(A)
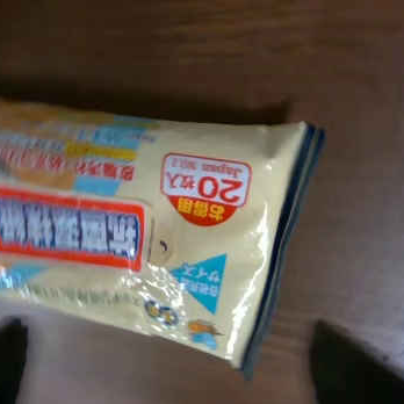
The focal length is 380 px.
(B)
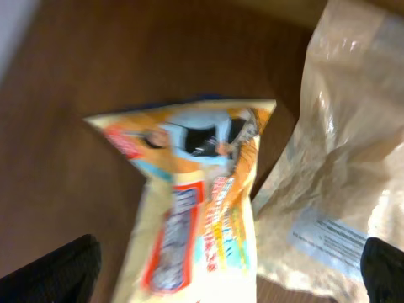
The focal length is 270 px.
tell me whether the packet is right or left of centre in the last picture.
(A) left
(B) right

B

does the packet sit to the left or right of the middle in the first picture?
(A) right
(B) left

B

